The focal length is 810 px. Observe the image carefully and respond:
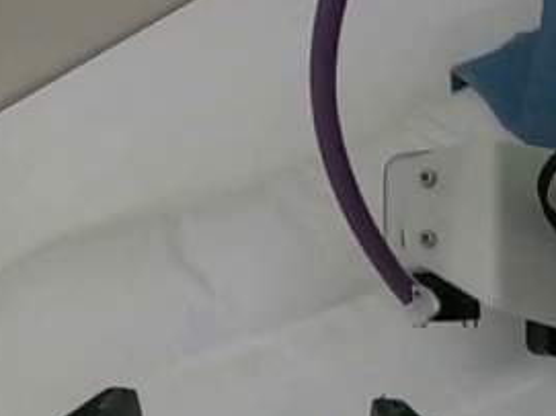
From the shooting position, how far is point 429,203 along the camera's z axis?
26.9cm

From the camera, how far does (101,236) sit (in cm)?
55.7

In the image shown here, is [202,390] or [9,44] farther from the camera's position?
[9,44]

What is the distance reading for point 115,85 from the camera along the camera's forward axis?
61.0cm

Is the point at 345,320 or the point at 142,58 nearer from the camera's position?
the point at 345,320

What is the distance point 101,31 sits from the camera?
2.036 ft

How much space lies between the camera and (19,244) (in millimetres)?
580

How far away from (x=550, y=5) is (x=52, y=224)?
0.354m

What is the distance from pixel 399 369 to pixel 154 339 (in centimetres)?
16.0

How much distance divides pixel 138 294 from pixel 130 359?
0.044 m

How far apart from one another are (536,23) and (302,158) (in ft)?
0.540

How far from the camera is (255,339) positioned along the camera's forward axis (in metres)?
0.485

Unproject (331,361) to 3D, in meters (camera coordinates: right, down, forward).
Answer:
(0.031, 0.090, 0.463)

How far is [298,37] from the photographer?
569mm

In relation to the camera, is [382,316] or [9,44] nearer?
[382,316]

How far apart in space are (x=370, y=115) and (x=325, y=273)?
0.354 ft

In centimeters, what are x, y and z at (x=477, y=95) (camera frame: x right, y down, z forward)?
(12.0, -6.7, 49.9)

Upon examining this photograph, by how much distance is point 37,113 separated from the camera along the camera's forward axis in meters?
0.627

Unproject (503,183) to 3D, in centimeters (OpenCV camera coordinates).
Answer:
(7.2, -0.7, 25.8)

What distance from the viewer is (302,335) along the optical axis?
18.73 inches

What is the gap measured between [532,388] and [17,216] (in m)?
0.383
